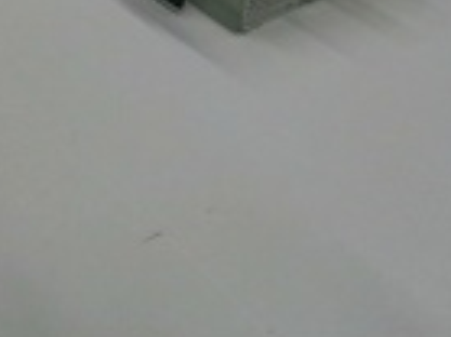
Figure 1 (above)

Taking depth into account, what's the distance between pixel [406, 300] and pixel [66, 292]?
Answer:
3.6 inches
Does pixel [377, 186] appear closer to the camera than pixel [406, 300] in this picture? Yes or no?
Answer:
No
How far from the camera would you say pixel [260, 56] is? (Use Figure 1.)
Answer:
10.6 inches
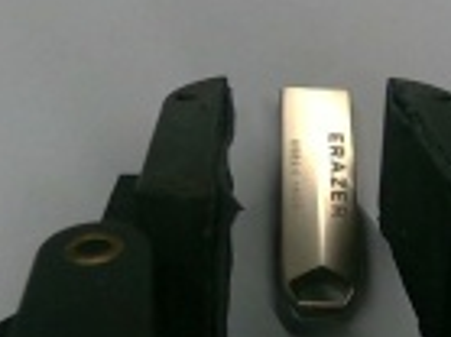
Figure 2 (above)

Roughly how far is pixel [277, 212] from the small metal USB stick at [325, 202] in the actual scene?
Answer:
0.4 inches
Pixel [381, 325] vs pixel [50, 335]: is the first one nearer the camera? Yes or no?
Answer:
No
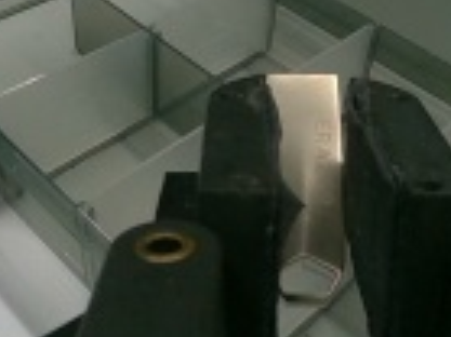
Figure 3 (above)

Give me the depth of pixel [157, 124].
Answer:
10.4 inches
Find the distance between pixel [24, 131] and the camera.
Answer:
8.8 inches
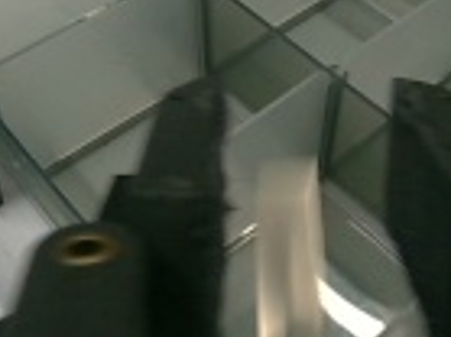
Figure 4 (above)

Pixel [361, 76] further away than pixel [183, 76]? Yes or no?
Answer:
No
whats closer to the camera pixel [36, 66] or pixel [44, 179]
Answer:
Pixel [44, 179]
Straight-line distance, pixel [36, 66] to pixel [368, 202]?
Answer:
3.4 inches
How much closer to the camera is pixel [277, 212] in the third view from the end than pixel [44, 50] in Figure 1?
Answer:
5.5 inches
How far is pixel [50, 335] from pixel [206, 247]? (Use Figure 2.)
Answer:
0.7 inches
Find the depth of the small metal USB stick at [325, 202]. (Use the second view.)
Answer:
4.4 inches
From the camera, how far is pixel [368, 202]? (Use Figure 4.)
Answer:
7.1 inches
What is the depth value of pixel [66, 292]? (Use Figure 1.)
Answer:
7.3 inches
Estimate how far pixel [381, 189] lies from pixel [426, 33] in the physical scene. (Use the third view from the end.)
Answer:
1.6 inches
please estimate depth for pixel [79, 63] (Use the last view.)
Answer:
6.7 inches
